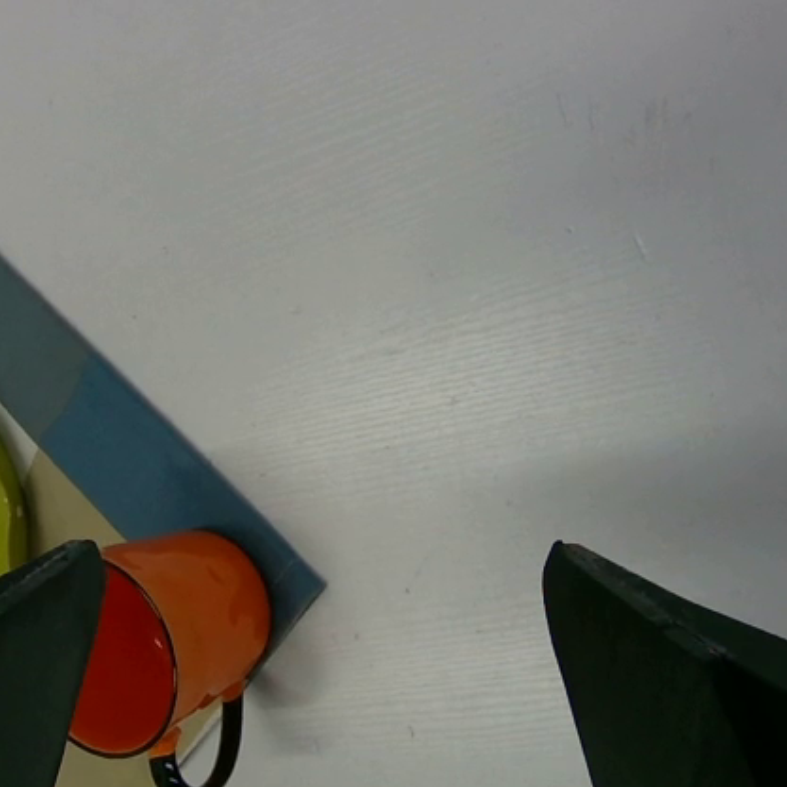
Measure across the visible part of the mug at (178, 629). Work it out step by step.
True size ~ 11.1 cm
Edges: (152, 776), (197, 530)
Apparent size = sqrt((197 - 152)**2 + (776 - 530)**2) = 250 px
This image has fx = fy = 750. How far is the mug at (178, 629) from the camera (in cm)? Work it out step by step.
Distance from the camera = focal length * true size / apparent size = 750 * 11.1 / 250 = 33.3 cm
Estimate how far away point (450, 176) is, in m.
0.320
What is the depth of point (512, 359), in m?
0.315
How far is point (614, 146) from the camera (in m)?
0.292
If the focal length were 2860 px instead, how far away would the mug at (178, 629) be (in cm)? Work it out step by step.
Distance from the camera = focal length * true size / apparent size = 2860 * 11.1 / 250 = 127.0 cm
